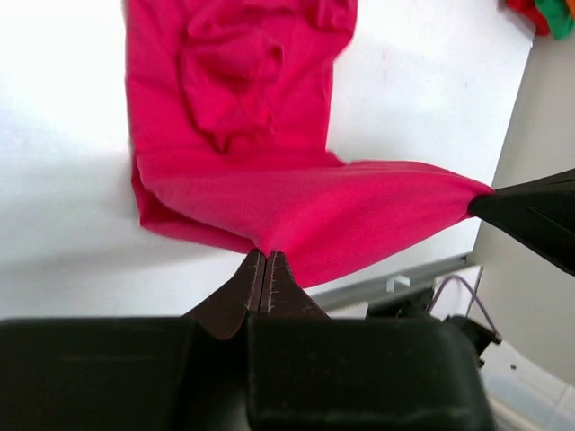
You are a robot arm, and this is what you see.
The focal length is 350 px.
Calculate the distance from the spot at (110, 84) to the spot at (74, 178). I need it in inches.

2.8 inches.

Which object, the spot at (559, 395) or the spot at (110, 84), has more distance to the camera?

The spot at (559, 395).

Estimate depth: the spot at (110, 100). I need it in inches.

9.9 inches.

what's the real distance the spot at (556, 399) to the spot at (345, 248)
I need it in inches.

15.5 inches.

